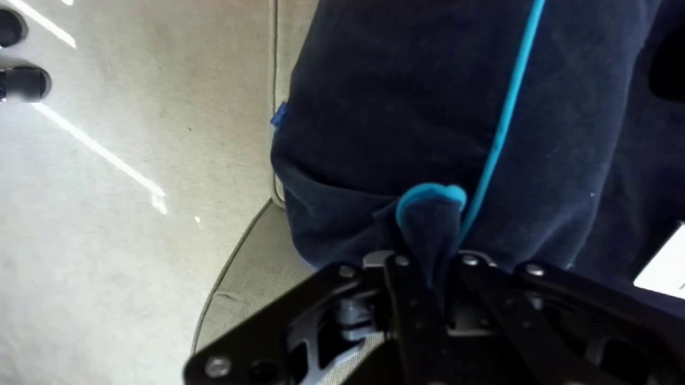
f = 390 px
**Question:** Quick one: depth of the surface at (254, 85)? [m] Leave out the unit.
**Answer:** 1.095

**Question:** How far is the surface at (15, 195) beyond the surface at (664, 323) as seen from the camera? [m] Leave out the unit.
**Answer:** 1.454

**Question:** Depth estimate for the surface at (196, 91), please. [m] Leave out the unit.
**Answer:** 1.155

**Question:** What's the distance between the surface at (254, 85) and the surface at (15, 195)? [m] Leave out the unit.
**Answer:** 1.182

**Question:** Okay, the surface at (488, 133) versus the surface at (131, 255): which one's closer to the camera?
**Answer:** surface at (488, 133)

